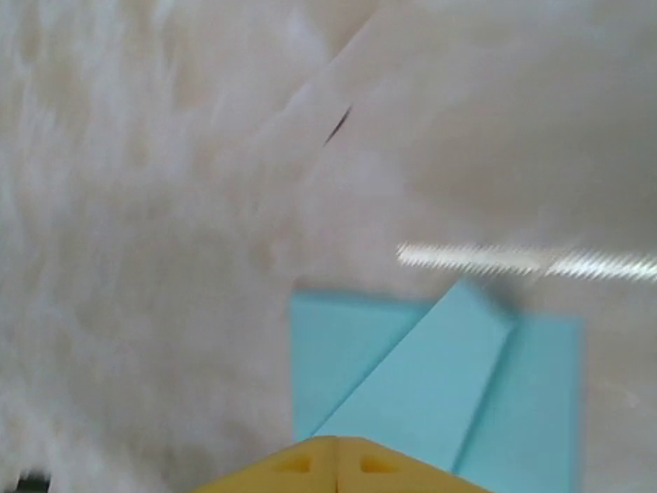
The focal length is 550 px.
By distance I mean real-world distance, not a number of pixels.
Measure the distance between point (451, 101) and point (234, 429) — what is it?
144mm

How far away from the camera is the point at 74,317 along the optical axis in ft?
0.991

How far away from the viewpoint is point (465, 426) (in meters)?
0.144

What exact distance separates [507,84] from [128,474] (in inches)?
9.82

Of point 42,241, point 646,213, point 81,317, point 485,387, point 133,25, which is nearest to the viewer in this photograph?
point 646,213

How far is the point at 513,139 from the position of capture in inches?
5.21

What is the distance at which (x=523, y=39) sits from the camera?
0.130 metres

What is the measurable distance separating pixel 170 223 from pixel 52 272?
129mm

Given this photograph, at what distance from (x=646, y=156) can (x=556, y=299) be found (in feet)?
0.119

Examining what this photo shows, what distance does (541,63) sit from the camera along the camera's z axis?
0.416ft

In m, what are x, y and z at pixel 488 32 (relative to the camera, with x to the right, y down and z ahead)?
(0.039, -0.053, 0.135)

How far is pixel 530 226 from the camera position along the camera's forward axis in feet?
0.428

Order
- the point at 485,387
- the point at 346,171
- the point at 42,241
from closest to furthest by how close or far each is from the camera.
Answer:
1. the point at 485,387
2. the point at 346,171
3. the point at 42,241

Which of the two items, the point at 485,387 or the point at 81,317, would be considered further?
the point at 81,317

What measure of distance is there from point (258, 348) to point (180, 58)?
0.121 metres

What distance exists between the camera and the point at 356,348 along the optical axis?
16.8cm

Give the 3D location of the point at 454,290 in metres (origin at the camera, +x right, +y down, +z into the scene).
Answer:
(0.033, 0.012, 0.145)

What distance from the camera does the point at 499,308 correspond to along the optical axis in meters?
0.136

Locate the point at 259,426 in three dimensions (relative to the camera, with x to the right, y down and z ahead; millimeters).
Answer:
(-25, 66, 200)

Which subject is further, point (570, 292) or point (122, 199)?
point (122, 199)

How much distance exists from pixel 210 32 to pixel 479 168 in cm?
12.5

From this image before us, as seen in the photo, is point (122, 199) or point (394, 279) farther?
point (122, 199)

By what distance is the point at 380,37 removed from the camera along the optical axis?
6.20 inches
